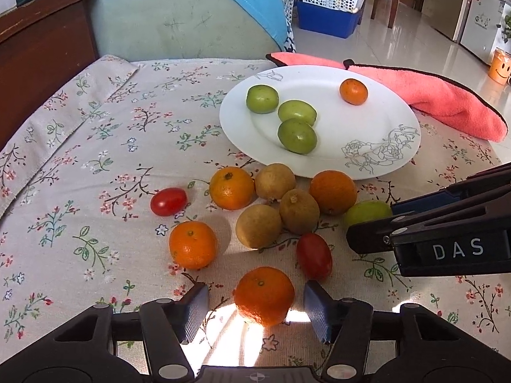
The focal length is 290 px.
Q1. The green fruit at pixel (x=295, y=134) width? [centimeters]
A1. 3.4 cm

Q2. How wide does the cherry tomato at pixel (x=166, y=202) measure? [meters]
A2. 0.019 m

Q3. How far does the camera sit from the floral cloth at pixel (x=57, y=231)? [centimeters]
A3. 19.2 cm

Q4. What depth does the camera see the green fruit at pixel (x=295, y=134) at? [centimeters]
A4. 22.7 cm

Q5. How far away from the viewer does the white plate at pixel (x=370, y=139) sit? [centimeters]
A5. 25.4 cm

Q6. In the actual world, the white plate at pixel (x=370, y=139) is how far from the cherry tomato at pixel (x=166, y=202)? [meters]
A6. 0.192 m

